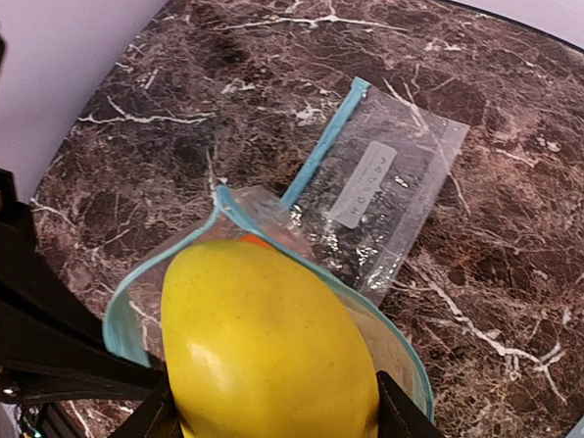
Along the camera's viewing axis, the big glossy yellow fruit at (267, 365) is 6.6 cm out.
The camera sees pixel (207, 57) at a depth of 42.2 cm.
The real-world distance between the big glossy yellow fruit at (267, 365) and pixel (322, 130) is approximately 29.7 cm.
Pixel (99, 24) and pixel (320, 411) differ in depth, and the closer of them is pixel (320, 411).
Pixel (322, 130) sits 33.4 cm from the camera.
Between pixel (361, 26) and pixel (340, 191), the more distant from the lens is pixel (361, 26).
